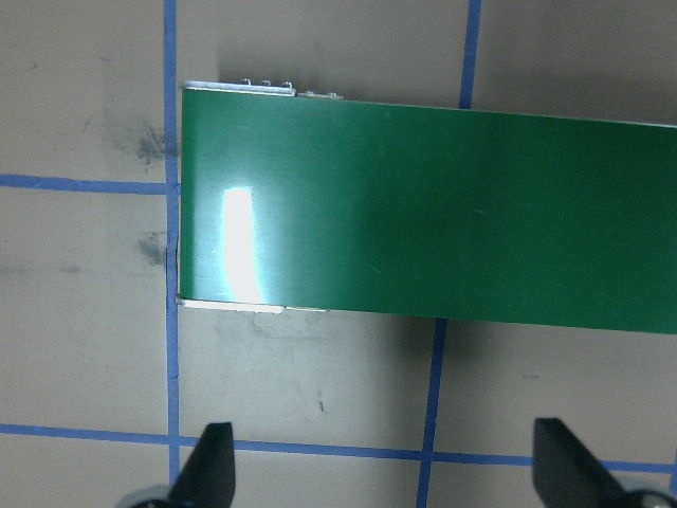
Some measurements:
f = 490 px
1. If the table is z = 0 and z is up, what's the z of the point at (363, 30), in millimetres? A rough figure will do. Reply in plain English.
It's 0 mm up.
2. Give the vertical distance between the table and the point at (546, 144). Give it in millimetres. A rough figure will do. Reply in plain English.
Its height is 62 mm.
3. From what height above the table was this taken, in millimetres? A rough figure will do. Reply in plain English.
It's 416 mm up.
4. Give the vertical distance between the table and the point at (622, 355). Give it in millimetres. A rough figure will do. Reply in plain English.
It's 0 mm up.
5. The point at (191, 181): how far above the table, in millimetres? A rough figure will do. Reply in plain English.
Its height is 64 mm.
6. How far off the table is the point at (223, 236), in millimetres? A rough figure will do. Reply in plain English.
Its height is 64 mm.
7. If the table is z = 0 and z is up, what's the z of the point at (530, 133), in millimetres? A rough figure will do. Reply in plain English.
Its height is 63 mm.
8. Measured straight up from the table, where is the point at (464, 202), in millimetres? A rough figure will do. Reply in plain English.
It's 63 mm up.
